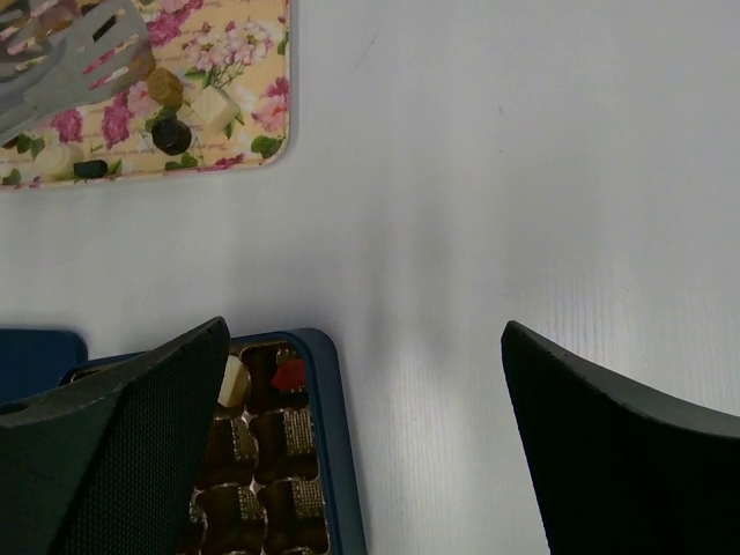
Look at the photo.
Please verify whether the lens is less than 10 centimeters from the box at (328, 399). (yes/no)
no

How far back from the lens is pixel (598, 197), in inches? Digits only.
11.7

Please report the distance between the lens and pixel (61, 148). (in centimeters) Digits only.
36.7

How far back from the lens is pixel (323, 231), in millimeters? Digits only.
332

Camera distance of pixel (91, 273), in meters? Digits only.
0.369

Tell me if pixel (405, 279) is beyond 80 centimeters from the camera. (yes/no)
no

